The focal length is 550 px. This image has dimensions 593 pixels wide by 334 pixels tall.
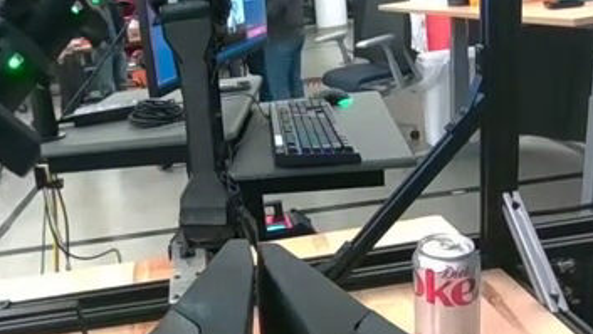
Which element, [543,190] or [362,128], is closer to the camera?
[362,128]

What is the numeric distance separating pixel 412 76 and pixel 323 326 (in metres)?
3.794

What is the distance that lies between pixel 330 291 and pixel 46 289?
0.811 meters

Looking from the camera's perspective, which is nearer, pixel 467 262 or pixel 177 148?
pixel 467 262

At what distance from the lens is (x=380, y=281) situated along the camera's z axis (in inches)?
29.60

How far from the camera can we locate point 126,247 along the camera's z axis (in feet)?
8.965

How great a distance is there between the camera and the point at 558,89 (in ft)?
10.789

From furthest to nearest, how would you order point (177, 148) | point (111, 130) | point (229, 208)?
point (111, 130), point (177, 148), point (229, 208)

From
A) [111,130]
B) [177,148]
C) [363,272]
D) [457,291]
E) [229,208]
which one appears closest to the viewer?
[457,291]

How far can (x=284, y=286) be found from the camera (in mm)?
85

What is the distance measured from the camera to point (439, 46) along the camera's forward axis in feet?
12.401

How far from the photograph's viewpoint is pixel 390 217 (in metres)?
0.725

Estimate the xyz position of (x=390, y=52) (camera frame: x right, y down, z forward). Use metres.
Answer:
(0.587, -0.738, 3.670)

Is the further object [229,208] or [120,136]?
[120,136]

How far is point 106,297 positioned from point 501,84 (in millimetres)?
585

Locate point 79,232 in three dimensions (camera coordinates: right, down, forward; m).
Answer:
(-1.235, 0.375, 2.949)

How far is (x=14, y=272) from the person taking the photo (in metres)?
2.547

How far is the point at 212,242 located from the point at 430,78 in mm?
3163

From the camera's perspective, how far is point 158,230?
2.918 meters

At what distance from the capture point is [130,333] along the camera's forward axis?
67.4 centimetres

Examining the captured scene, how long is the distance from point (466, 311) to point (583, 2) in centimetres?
216.9

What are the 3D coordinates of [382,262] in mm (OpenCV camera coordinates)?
(115, 134, 789)

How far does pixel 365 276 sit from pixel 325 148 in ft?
1.145
